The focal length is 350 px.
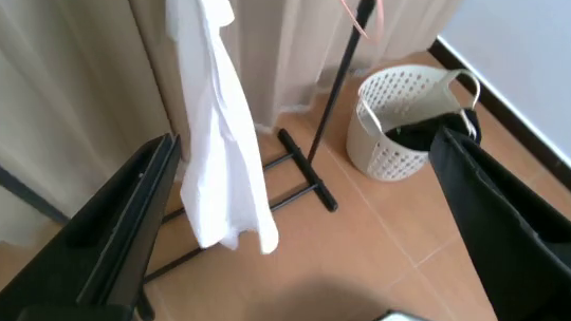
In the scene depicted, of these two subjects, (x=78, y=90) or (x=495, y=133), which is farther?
(x=495, y=133)

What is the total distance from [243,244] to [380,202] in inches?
23.15

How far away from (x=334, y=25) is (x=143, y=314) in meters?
1.137

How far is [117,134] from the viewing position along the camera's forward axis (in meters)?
0.997

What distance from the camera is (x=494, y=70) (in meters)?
1.653

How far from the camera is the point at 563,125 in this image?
1511 millimetres

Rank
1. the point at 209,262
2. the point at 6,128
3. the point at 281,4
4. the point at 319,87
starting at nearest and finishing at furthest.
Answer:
the point at 6,128, the point at 281,4, the point at 209,262, the point at 319,87

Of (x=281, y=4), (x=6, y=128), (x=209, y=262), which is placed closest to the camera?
(x=6, y=128)

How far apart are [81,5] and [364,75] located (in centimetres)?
132.3

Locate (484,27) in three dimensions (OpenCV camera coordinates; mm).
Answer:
(920, -614, 1589)

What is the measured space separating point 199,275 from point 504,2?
167.0 cm

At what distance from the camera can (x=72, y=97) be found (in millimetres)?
781

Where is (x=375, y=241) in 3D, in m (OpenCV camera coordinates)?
(0.352, 0.316, 1.355)

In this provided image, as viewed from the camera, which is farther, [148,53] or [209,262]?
[209,262]

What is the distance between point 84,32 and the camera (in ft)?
2.210

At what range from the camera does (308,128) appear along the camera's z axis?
157.0cm

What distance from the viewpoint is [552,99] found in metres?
1.498

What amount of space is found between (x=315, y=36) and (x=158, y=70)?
58.0cm

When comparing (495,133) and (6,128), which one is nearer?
(6,128)

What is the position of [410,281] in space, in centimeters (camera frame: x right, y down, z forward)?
(46.6, 45.2, 129.2)

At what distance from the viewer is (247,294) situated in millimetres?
1201

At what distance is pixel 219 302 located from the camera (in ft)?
3.859

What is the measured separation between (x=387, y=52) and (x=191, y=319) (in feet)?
4.603
